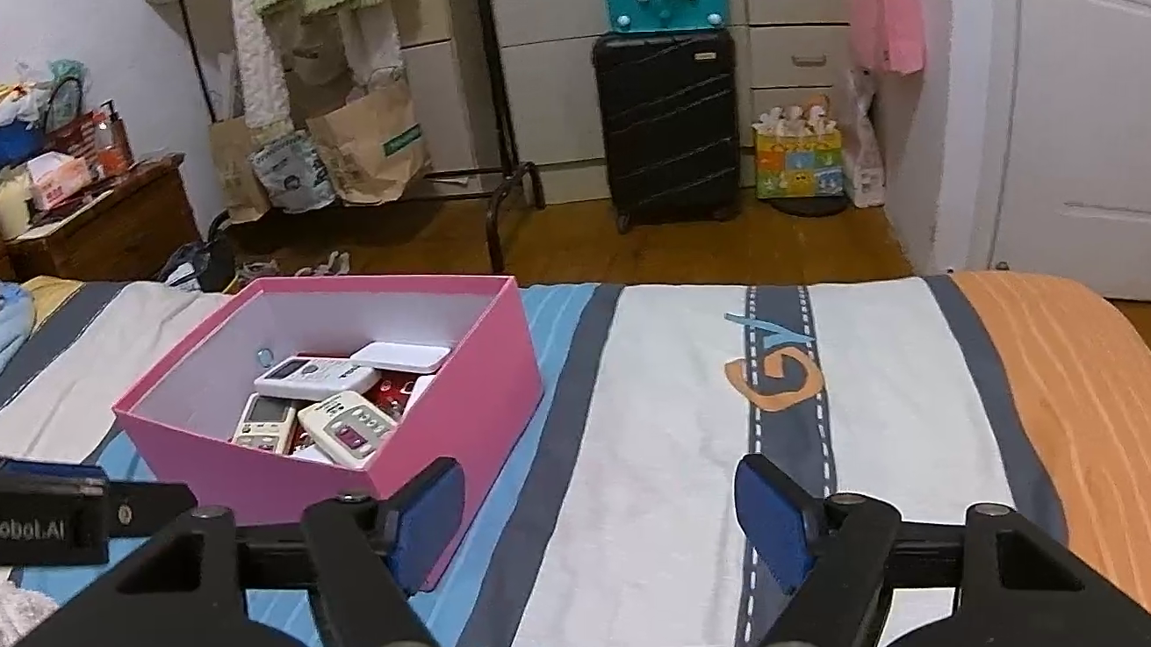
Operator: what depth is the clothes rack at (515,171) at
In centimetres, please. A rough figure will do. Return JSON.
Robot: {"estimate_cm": 173}
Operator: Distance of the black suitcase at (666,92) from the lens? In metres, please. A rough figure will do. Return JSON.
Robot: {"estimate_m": 1.55}
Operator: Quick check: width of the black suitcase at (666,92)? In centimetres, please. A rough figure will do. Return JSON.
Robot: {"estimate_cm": 35}
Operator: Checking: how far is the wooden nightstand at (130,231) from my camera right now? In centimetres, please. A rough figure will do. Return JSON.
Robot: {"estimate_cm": 113}
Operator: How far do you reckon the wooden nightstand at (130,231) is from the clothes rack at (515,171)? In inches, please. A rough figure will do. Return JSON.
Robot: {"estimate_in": 40}
